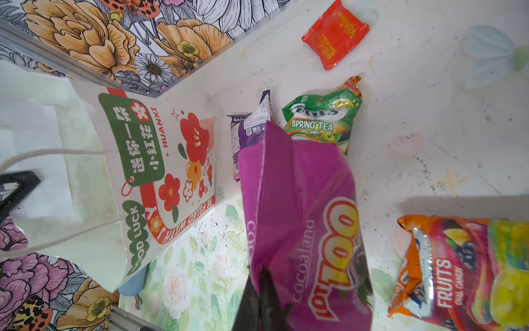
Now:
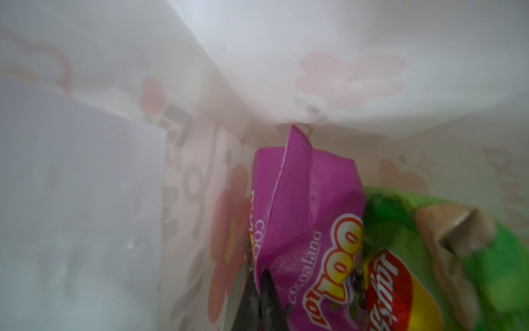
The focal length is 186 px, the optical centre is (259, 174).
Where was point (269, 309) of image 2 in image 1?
on the gripper
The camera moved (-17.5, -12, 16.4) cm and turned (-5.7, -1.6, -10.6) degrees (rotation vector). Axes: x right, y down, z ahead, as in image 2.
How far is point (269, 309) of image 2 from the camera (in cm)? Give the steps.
Same point in image 1: it moves with the camera, so can't triangulate
Depth ≈ 6.5 cm
